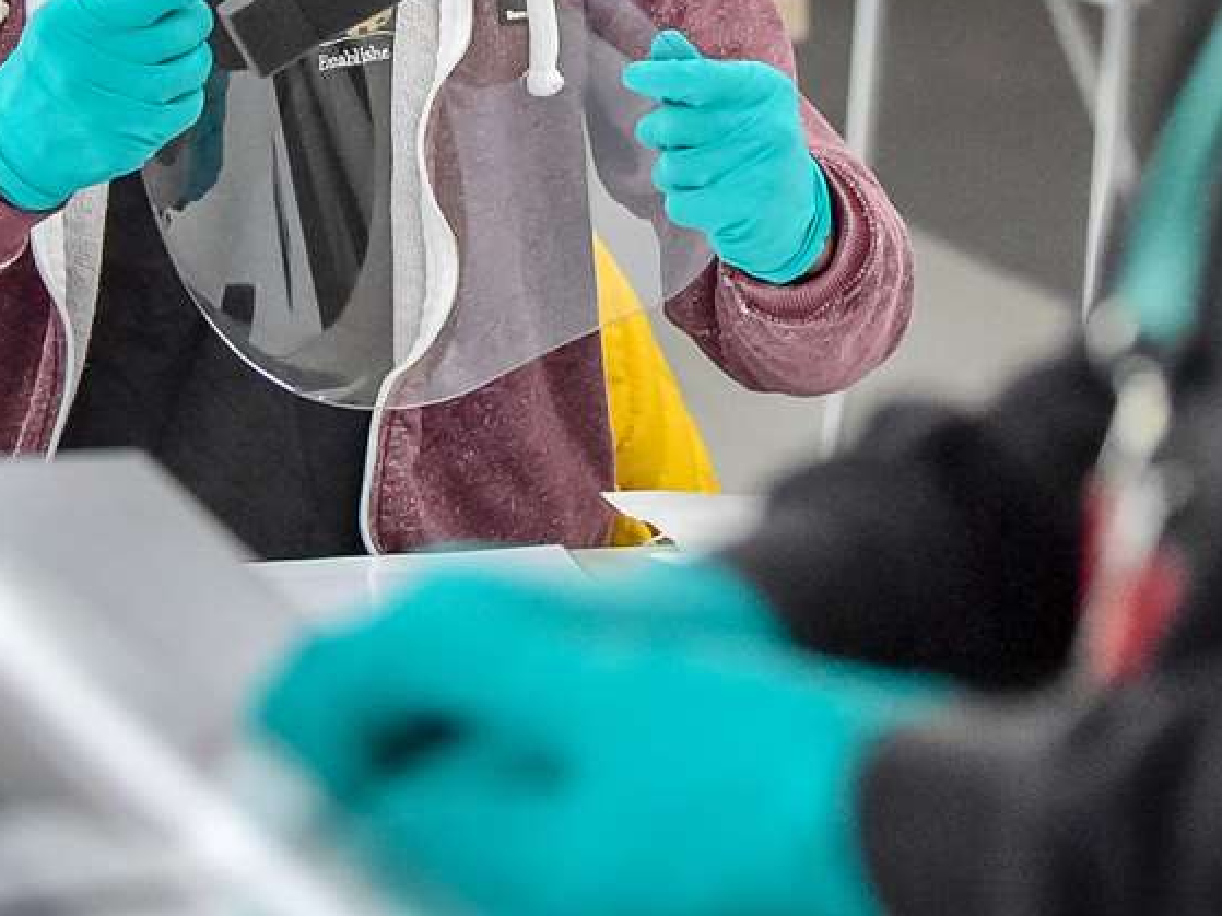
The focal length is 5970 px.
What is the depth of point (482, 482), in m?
3.043
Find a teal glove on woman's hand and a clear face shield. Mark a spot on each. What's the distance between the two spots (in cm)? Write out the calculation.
Teal glove on woman's hand: pixel (593, 764), depth ≈ 196.3 cm
Clear face shield: pixel (414, 145), depth ≈ 293.3 cm
Gap in the image plane ≈ 15.5 cm
Depth gap = 293.3 - 196.3 = 97.0 cm
Straight-line distance = √(gap in the image plane² + depth gap²) = √(15.5² + 97.0²) = 98.2 cm
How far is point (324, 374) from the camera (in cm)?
297.7
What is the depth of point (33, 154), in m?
2.874
